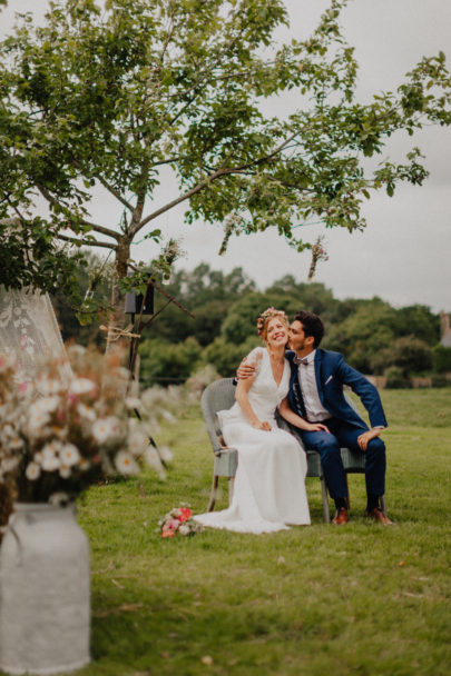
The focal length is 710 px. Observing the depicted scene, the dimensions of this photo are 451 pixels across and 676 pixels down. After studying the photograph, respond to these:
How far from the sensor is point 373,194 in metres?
6.99

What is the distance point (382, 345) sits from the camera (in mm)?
53812

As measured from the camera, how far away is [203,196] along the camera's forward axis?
7.91 metres

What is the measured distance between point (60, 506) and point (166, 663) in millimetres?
765

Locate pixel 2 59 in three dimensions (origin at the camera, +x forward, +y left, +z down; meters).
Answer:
(7.40, 2.33, -2.92)

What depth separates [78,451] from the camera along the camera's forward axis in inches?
112

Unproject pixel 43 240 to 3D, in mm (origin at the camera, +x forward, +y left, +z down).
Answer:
(6672, 1710, -918)

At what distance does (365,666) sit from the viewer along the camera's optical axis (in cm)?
288

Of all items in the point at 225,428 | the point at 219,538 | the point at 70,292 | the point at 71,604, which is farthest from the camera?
the point at 70,292

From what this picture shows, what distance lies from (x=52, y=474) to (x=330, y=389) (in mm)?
3517

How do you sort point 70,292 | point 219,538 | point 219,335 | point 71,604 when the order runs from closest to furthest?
1. point 71,604
2. point 219,538
3. point 70,292
4. point 219,335

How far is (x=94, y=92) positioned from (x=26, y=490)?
5.35 meters

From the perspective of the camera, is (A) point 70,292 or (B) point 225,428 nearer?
(B) point 225,428

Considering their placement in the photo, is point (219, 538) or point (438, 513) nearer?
point (219, 538)

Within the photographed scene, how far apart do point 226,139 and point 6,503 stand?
5663 mm

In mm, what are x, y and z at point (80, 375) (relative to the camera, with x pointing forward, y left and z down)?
(2924, 598, 154)

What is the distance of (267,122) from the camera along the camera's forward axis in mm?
8008

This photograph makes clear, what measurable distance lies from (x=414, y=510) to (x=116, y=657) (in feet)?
13.5

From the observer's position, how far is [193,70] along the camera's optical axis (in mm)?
7316

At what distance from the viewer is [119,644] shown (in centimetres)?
303

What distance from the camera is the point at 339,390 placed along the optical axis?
605cm

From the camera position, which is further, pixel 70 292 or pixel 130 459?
pixel 70 292

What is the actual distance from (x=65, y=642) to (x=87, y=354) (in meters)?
1.15
